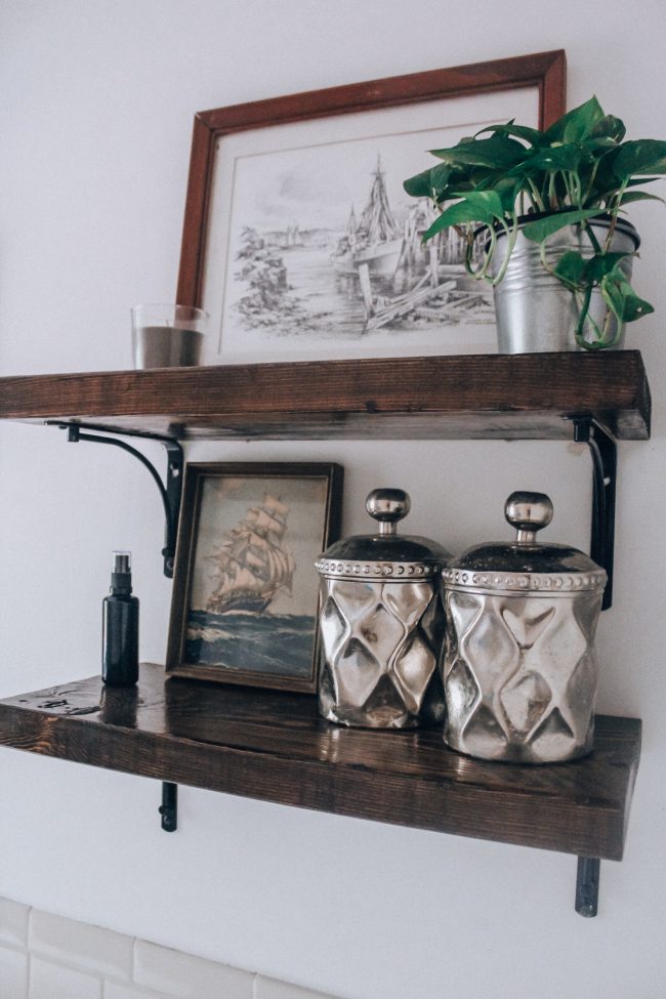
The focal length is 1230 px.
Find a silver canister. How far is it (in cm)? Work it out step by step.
Pixel: (523, 643)
Edges: (516, 760), (527, 494)
Size in pixels = sqrt((527 - 516)^2 + (760 - 494)^2) = 266 px
Physical size ≈ 21.5 cm
Distance = focal length * physical size / size in pixels = 1230 * 21.5 / 266 = 99.4 cm
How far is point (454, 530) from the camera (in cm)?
120.6
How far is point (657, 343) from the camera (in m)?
1.132
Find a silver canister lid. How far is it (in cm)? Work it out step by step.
Pixel: (525, 557)
Edges: (445, 570), (598, 566)
Size in pixels = sqrt((598 - 445)^2 + (570 - 566)^2) = 153 px
Physical size ≈ 12.5 cm
Distance = focal length * physical size / size in pixels = 1230 * 12.5 / 153 = 100.5 cm
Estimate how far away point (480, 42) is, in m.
1.219
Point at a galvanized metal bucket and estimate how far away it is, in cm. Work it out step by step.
Pixel: (547, 296)
Edges: (498, 342), (625, 221)
Size in pixels = sqrt((625 - 498)^2 + (342 - 221)^2) = 175 px
Physical size ≈ 14.1 cm
Distance = focal length * physical size / size in pixels = 1230 * 14.1 / 175 = 99.1 cm
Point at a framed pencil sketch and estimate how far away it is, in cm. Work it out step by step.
Pixel: (343, 214)
Edges: (211, 313), (562, 54)
Size in pixels = sqrt((562 - 211)^2 + (313 - 54)^2) = 436 px
Physical size ≈ 44.4 cm
Distance = focal length * physical size / size in pixels = 1230 * 44.4 / 436 = 125.3 cm
